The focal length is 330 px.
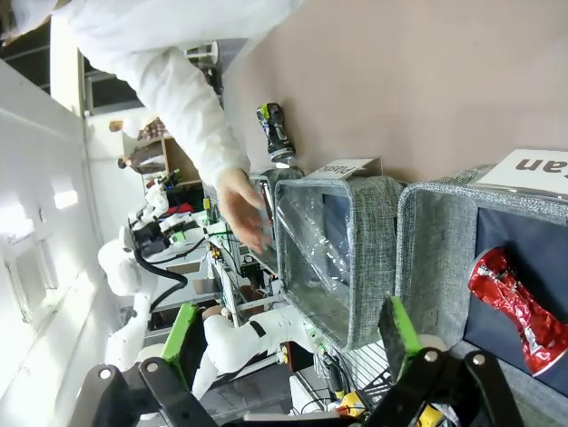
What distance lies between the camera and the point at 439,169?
34.1cm

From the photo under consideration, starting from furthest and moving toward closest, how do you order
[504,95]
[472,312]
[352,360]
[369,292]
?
[352,360]
[369,292]
[472,312]
[504,95]

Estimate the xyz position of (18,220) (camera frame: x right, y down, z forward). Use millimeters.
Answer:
(-2369, 49, 2254)

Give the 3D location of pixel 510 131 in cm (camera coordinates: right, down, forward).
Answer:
(20.7, -7.6, 24.5)

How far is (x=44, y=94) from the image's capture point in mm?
3238

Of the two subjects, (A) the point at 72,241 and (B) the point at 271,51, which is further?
(A) the point at 72,241

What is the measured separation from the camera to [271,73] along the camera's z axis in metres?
0.738

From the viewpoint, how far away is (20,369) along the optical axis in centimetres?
163.3

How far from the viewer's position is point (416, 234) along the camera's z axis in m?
0.306

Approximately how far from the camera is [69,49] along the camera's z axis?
174.68 inches

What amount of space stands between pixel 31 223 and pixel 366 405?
10.470 ft

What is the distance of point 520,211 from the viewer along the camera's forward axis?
9.46 inches

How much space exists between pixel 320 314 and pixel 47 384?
273.7cm

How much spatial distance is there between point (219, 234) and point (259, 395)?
2304 millimetres

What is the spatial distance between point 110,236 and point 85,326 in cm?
210.9

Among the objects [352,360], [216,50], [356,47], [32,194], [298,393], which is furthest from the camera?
[216,50]

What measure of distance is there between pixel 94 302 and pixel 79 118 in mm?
3165

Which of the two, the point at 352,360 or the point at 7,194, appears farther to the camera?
the point at 7,194

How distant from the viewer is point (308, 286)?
63.5 cm

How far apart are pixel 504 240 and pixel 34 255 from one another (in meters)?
3.403

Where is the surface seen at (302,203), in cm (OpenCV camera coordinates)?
(3.5, -1.8, 62.4)

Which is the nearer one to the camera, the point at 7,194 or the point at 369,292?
the point at 369,292

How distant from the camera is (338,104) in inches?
19.95
